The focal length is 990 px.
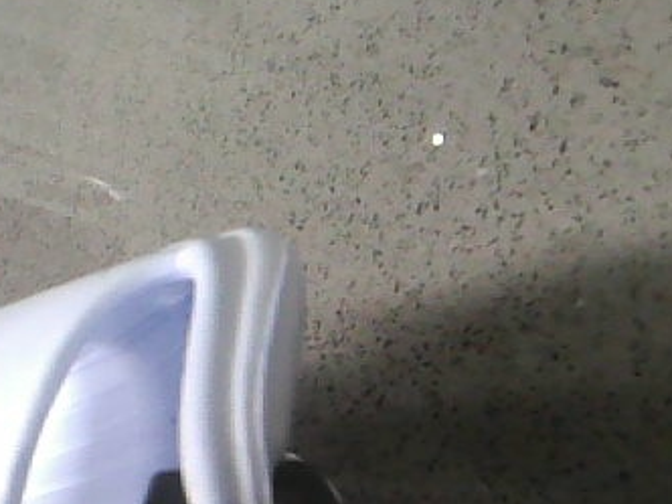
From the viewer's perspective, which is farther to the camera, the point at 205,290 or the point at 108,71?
the point at 108,71

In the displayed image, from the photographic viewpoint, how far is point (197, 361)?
0.11 meters

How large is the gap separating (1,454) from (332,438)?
0.18 m

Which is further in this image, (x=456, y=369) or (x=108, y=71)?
(x=108, y=71)

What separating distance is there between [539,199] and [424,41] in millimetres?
82

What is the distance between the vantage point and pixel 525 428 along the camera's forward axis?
0.26m

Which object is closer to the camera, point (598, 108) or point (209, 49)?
point (598, 108)

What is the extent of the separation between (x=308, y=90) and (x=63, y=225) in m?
0.21

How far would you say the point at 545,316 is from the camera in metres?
0.26

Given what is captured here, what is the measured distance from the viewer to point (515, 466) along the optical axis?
0.25 metres

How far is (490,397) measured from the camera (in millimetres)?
267

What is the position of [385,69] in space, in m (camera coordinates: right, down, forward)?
(0.017, -0.062, 0.341)

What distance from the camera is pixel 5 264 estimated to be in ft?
1.89

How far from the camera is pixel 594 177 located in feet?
0.86

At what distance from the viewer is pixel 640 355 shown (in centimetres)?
23.7

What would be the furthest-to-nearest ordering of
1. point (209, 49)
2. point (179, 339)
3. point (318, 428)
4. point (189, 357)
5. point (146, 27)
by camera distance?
point (146, 27)
point (209, 49)
point (318, 428)
point (179, 339)
point (189, 357)

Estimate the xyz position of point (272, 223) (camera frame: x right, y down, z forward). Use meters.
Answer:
(-0.024, -0.011, 0.368)

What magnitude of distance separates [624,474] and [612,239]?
0.06 meters

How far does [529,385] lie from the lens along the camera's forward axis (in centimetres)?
25.8

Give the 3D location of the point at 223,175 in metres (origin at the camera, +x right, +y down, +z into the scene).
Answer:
(-0.046, -0.032, 0.406)

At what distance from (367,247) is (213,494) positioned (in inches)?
8.79

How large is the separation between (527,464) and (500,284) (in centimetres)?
5.0

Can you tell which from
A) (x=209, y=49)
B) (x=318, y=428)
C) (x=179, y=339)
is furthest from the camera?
(x=209, y=49)
